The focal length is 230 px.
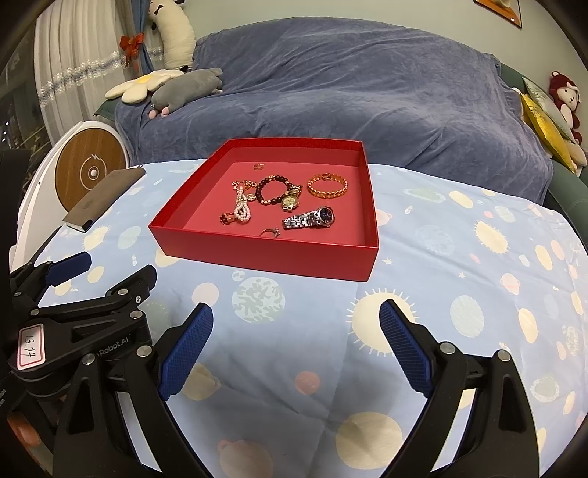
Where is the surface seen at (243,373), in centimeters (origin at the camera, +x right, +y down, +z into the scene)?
(-4.1, 10.8, 15.7)

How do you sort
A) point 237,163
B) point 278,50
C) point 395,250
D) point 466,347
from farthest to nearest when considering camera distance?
point 278,50 > point 237,163 > point 395,250 > point 466,347

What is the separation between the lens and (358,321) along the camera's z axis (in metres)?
0.185

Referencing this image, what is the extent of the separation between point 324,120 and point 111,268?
0.751 m

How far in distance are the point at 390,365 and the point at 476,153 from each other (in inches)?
34.02

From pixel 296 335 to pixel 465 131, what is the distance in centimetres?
91.0

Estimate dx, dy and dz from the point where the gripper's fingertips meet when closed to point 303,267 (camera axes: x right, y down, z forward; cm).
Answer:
(0.8, -0.9, 8.4)

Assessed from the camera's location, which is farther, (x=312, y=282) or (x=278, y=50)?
(x=278, y=50)

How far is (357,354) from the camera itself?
16.3 cm

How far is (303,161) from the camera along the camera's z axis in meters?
0.384

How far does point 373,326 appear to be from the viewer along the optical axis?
179 mm

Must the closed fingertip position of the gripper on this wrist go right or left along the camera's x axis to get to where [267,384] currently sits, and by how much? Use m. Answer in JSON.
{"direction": "left", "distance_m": 0.022}

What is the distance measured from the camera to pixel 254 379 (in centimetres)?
15.3

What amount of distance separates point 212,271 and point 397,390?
21.2cm

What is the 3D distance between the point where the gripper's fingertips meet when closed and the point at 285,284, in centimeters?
8.9

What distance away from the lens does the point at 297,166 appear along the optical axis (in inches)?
14.89

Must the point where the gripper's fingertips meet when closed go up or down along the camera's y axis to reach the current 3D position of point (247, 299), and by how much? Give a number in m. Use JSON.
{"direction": "down", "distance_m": 0.021}

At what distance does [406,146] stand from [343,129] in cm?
22.9

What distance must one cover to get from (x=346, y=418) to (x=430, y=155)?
822 millimetres

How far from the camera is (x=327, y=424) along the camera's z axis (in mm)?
123

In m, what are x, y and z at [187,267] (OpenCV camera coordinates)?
(-0.122, 0.033, 0.237)

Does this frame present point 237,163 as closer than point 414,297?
No

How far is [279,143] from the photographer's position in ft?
1.210

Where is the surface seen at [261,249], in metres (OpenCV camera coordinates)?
(-0.029, 0.010, 0.204)

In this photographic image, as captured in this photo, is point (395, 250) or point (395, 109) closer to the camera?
point (395, 250)

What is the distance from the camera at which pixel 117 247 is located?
10.51 inches

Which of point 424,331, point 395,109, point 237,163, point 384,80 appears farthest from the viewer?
point 384,80
